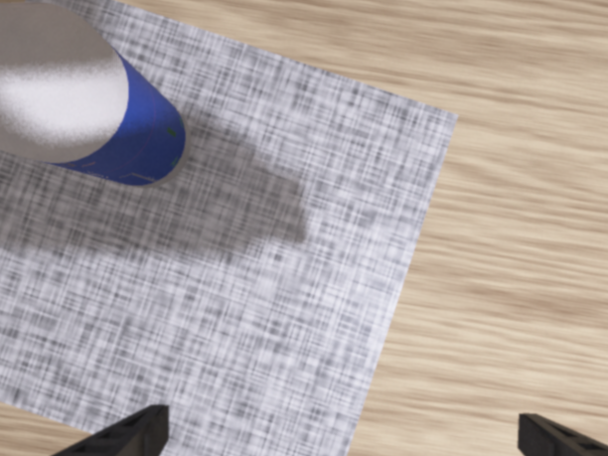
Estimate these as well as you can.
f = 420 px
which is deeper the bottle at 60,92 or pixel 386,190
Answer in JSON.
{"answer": "pixel 386,190"}

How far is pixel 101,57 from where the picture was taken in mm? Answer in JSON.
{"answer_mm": 183}

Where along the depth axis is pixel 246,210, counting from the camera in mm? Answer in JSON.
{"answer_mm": 314}

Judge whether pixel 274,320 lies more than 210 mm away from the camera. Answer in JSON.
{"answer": true}

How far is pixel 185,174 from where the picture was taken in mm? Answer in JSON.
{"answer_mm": 314}

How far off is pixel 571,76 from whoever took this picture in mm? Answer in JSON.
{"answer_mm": 314}

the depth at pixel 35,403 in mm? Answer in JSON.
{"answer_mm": 313}

